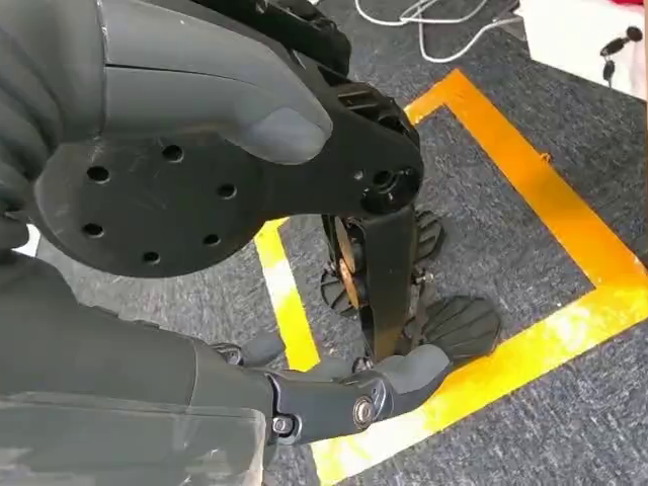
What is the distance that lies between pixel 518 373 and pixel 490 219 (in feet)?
0.854

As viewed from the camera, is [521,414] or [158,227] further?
[521,414]

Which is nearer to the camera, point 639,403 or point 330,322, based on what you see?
point 639,403

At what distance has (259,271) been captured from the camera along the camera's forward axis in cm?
99.9

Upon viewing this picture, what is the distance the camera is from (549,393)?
0.574 meters

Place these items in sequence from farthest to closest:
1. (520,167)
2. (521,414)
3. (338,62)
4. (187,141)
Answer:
1. (520,167)
2. (521,414)
3. (338,62)
4. (187,141)

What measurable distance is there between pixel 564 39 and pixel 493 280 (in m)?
0.424

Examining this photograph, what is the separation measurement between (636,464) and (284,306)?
0.619 metres

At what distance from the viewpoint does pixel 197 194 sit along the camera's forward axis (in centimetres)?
22.3

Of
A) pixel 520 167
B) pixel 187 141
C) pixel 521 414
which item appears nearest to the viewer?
pixel 187 141

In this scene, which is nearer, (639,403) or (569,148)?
(639,403)

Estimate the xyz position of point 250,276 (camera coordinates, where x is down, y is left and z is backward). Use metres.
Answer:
(0.078, 0.167, -1.004)

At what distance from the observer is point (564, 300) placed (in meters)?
0.616

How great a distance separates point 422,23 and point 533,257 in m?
0.716

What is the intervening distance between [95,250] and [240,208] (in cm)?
7.8

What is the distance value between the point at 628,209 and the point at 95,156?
2.266 ft

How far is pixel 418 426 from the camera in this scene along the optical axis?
25.43 inches

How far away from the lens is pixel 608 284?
596mm

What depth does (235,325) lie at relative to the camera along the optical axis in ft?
3.141

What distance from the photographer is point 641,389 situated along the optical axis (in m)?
0.523

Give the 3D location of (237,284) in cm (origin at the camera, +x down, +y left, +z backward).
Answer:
(9.5, 20.0, -101.9)

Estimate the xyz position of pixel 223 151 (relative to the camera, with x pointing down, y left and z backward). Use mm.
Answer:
(-44, 48, -211)

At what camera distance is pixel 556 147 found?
28.80 inches
